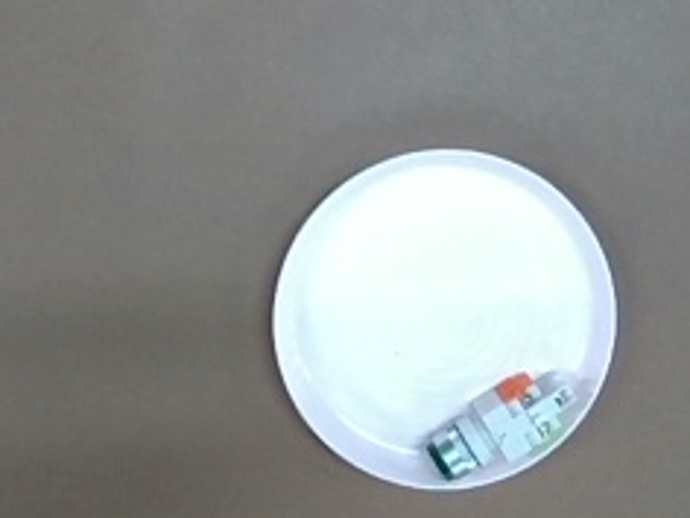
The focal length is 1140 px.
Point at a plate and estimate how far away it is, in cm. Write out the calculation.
Position in the image: (445, 276)
Edge pixels: (273, 320), (615, 320)
Size in pixels = 615 - 273 = 342 px
Actual size ~ 18.5 cm
Depth = focal length * actual size / size in pixels = 1140 * 18.5 / 342 = 61.7 cm
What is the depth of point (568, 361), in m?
0.620
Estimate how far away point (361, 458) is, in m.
0.620
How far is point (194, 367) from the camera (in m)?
0.627
